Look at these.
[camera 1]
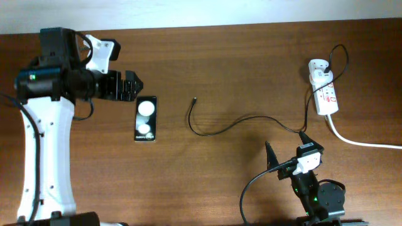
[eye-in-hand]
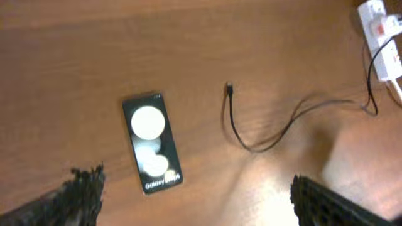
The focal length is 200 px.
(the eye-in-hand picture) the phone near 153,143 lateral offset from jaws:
Left 3.3 inches
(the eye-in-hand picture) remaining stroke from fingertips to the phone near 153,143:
8.8 inches
